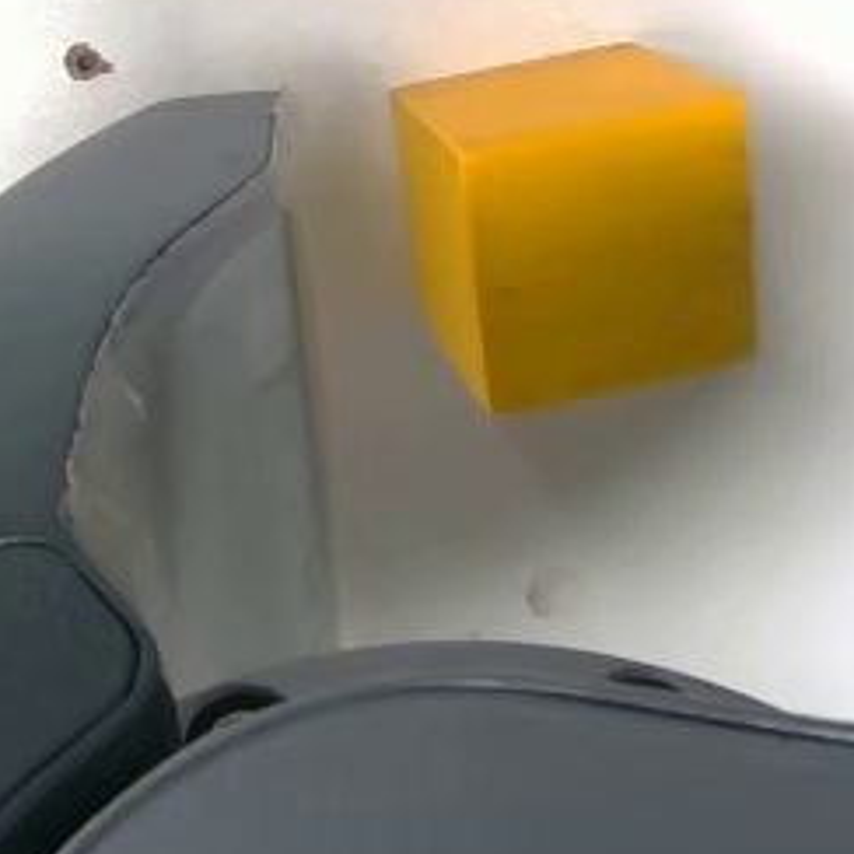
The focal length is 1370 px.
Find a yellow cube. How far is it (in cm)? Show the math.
Pixel: (579, 222)
Edge pixels: (416, 260), (752, 192)
Apparent size = √((752 - 416)² + (260 - 192)²) = 343 px
Physical size ≈ 5.0 cm
Depth = focal length · physical size / apparent size = 1370 · 5.0 / 343 = 20.0 cm
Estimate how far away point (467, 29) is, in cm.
21.4
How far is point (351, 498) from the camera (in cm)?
23.6
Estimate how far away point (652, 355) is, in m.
0.20
